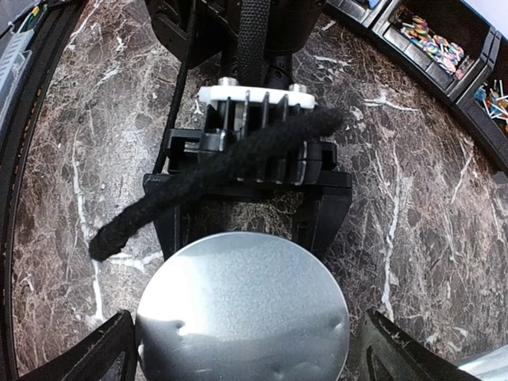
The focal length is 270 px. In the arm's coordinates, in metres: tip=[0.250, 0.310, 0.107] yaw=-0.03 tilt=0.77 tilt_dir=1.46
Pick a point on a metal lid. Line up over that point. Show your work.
Metal lid: pixel (242, 305)
Spot straight below the gripper: (247, 328)
Error right in the picture ≈ -0.001 m
Error up in the picture ≈ 0.009 m
Picture right, in the arm's axes = (cos(yaw), sin(yaw)) = (cos(-0.03), sin(-0.03)) = (1.000, -0.030)
Picture up, in the arm's axes = (-sin(yaw), cos(yaw)) = (0.030, 1.000)
Move = error right · picture right + error up · picture up = -0.001 · (1.000, -0.030) + 0.009 · (0.030, 1.000) = (-0.001, 0.009) m
New position = tip + move = (0.250, 0.310) + (-0.001, 0.009) = (0.249, 0.319) m
Distance to move = √((-0.001)² + 0.009²) = 0.009 m
Already lined up (within 0.02 m)? 0.009 < 0.02, so yes
